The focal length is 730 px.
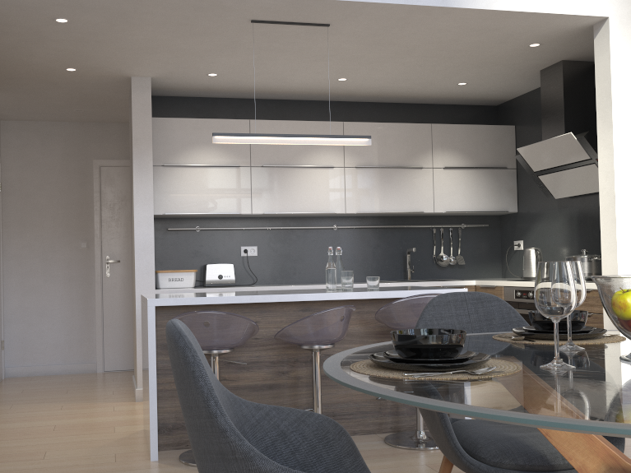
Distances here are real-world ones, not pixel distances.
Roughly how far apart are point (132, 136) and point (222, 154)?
77 cm

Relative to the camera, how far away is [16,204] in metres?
6.99

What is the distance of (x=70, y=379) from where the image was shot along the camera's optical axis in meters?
6.68

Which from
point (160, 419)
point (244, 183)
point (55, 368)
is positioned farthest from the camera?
point (55, 368)

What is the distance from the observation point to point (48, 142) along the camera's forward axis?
7.10 m

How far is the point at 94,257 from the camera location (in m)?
7.17

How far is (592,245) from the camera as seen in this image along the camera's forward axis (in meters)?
5.76

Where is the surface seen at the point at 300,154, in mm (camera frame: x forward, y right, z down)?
(6226, -128, -700)

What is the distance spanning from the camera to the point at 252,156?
611 cm

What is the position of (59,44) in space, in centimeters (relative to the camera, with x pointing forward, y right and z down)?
(475, -168, -126)

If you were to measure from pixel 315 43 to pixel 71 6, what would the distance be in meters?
1.62

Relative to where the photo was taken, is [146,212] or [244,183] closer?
[146,212]

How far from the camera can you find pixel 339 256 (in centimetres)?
448

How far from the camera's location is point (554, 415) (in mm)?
1060

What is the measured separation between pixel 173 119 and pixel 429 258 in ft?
8.75

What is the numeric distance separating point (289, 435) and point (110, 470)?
219cm

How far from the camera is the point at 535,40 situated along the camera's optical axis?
5.08 meters

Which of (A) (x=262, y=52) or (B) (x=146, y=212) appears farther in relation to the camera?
(B) (x=146, y=212)

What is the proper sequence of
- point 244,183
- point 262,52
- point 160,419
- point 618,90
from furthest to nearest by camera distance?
point 244,183 > point 262,52 > point 618,90 > point 160,419

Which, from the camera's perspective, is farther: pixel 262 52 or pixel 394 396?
pixel 262 52

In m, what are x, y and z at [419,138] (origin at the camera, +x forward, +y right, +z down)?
(6.53, 0.92, -0.87)

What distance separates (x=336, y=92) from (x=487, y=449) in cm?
465

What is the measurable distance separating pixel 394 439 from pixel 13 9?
10.7 ft
